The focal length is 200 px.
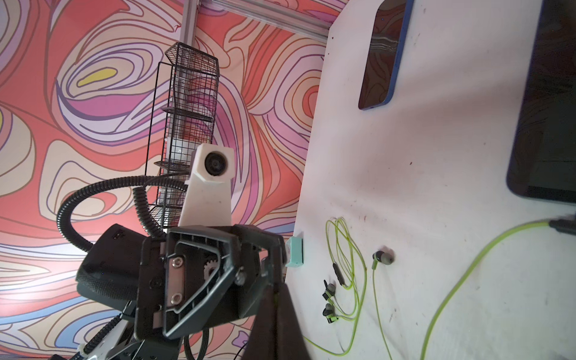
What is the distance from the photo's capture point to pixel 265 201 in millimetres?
637

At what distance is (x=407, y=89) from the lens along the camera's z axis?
0.255 metres

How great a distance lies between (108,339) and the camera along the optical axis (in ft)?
0.753

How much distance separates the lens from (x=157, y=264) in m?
0.150

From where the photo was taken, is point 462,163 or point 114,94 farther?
point 114,94

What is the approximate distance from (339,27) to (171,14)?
456mm

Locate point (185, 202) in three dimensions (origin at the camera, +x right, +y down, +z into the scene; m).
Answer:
(-0.088, 0.018, 0.169)

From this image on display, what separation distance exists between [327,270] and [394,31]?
14.21 inches

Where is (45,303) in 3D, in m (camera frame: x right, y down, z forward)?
(-0.665, 0.317, 0.520)

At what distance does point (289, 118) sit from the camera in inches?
24.85

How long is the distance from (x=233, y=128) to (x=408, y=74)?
467 mm

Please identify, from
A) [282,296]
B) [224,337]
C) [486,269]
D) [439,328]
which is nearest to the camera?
[282,296]

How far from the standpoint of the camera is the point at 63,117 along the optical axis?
0.500 m

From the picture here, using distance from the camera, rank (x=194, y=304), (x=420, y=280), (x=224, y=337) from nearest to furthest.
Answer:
(x=194, y=304) → (x=420, y=280) → (x=224, y=337)

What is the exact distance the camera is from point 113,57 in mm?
518

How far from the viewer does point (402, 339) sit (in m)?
0.208

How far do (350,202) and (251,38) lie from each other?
0.536 meters

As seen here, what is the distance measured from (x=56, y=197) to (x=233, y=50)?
61.0 cm

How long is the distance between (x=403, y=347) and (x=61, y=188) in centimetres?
79.1

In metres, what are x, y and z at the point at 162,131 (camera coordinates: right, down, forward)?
(-0.353, -0.127, 0.549)

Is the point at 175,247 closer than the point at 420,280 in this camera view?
Yes

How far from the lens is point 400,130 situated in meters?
0.255

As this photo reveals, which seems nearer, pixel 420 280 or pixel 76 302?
pixel 420 280
